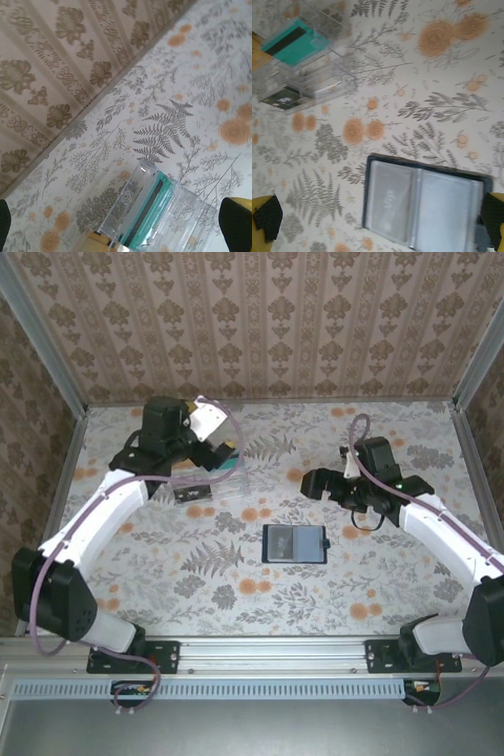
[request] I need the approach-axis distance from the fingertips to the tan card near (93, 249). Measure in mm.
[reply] About 85 mm.
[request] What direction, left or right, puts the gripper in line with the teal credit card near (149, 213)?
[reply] Right.
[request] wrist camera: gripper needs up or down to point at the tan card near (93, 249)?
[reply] Down.
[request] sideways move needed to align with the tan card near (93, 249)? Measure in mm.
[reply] Left: 19 mm.
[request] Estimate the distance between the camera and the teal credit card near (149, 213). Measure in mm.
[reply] About 259 mm.
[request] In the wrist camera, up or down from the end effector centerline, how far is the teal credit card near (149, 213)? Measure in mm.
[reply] Down: 131 mm.
